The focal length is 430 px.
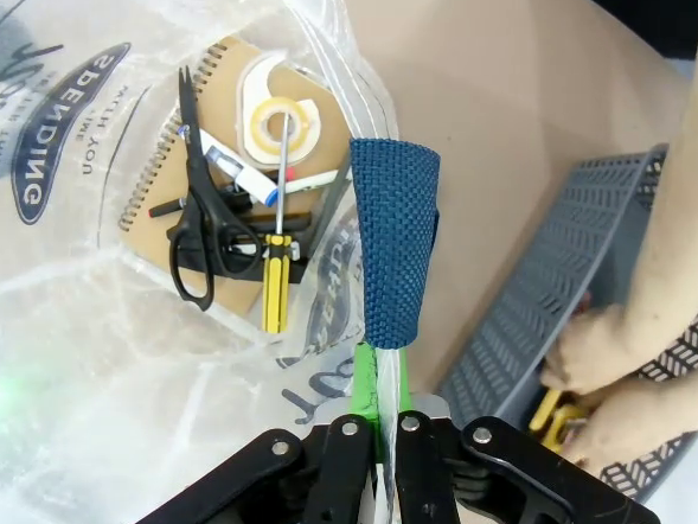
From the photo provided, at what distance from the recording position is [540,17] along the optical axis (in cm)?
34.3

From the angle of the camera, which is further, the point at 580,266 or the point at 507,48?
the point at 507,48

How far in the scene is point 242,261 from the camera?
332 mm

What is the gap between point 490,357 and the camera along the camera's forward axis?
32.9 cm

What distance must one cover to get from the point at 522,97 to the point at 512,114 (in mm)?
20

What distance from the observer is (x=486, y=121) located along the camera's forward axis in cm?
36.3

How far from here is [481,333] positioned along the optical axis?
372 mm

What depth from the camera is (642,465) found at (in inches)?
12.37

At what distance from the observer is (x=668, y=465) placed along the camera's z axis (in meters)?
0.284

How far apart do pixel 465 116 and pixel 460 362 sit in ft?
0.735

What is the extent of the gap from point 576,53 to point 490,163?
0.502ft

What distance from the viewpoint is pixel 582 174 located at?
33.4 cm

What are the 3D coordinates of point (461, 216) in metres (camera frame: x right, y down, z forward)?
(0.101, -0.041, 0.377)

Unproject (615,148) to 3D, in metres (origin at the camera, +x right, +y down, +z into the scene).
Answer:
(0.268, -0.115, 0.366)

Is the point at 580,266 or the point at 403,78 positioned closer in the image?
the point at 580,266

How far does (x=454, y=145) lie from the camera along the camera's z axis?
1.201 ft

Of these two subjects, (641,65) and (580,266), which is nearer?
(580,266)

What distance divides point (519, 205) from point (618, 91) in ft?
0.558

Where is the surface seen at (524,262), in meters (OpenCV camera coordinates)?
(0.157, 0.000, 0.364)

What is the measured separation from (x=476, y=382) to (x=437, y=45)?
0.964ft

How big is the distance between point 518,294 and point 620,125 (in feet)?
0.706
